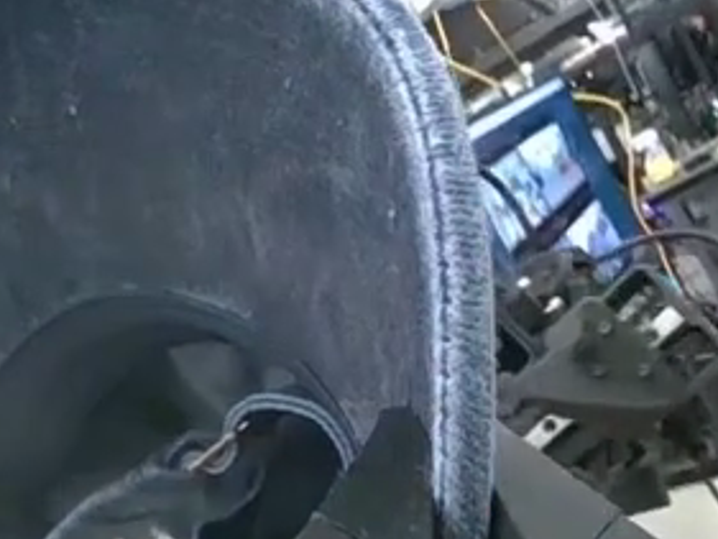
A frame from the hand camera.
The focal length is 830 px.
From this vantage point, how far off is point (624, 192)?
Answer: Point (624, 192) sits 67 inches from the camera.
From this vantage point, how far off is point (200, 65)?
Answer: Point (200, 65) sits 5 inches from the camera.
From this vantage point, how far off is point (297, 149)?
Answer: Point (297, 149) sits 5 inches from the camera.
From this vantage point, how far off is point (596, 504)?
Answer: Point (596, 504) sits 3 inches from the camera.
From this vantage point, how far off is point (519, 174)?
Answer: Point (519, 174) sits 53 inches from the camera.
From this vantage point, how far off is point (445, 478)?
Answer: Point (445, 478) sits 3 inches from the camera.
